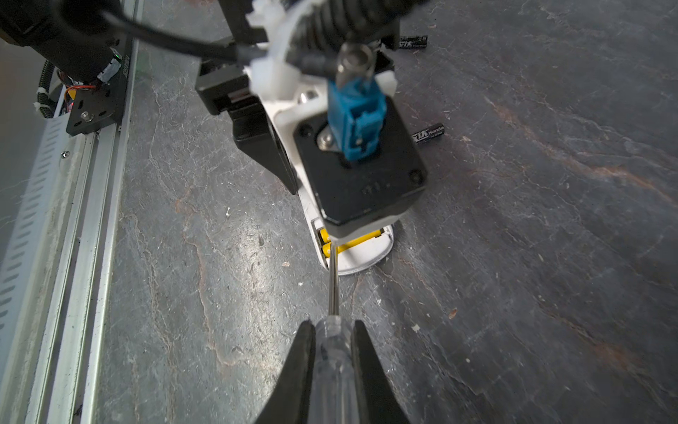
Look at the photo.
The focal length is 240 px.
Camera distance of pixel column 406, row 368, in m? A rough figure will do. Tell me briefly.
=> Pixel column 406, row 368 appears at a camera distance of 0.15m.
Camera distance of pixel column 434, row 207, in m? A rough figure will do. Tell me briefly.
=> Pixel column 434, row 207 appears at a camera distance of 0.18m.
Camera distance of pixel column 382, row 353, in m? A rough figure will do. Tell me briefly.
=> Pixel column 382, row 353 appears at a camera distance of 0.15m.
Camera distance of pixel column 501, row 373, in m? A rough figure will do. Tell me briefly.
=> Pixel column 501, row 373 appears at a camera distance of 0.14m.
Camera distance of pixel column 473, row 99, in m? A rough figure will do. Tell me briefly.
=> Pixel column 473, row 99 appears at a camera distance of 0.21m.
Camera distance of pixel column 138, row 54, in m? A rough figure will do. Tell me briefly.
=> Pixel column 138, row 54 appears at a camera distance of 0.36m.
